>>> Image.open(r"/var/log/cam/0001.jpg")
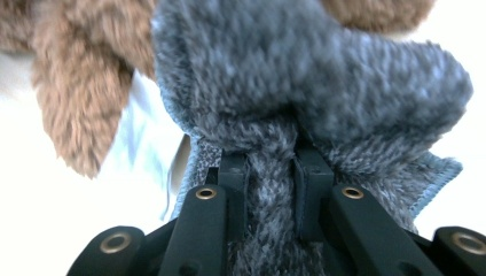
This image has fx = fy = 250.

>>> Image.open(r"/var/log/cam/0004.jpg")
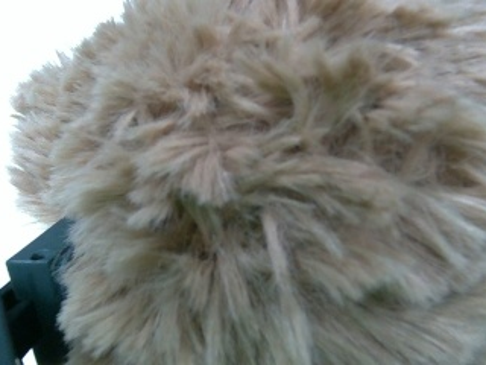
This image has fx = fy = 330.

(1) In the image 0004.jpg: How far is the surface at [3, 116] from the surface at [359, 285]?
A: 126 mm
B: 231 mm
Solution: B
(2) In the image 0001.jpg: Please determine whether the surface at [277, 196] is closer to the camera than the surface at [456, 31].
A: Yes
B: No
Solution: A
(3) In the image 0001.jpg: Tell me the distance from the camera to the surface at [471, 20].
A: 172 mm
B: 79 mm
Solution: A
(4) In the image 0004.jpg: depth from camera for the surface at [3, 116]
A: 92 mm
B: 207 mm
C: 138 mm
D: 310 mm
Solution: B
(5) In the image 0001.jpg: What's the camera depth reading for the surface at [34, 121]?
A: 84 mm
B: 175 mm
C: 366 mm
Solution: B
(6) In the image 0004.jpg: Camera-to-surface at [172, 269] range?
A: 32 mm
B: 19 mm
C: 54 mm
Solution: C
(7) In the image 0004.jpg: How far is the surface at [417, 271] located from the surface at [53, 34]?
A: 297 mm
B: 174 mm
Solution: A
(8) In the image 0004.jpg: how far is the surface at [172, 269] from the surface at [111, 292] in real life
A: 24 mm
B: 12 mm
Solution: B
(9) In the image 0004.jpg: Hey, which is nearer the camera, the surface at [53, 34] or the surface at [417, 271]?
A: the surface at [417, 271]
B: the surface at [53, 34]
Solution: A
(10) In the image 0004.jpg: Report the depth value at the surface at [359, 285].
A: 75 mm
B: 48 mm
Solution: B
